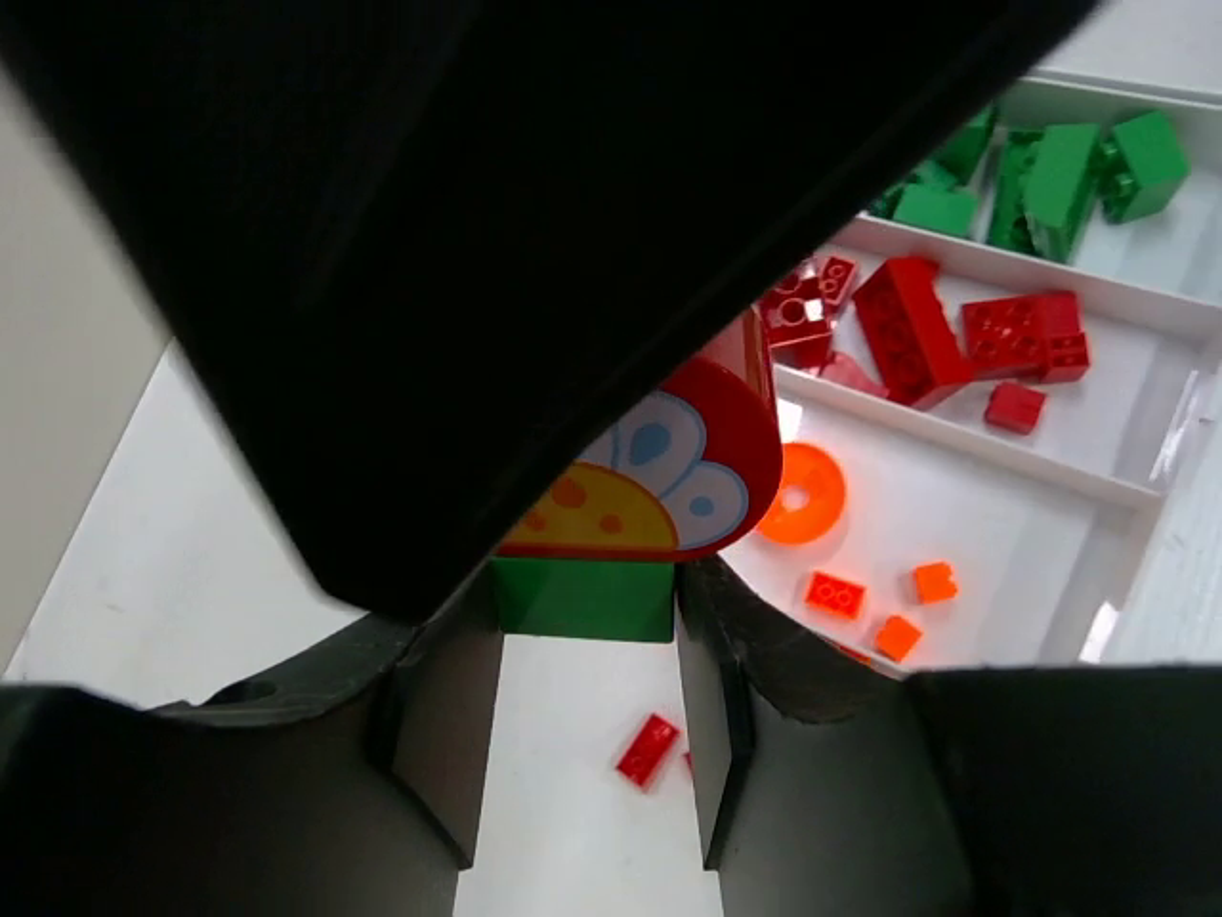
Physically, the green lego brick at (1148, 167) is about 0.042 m in length.
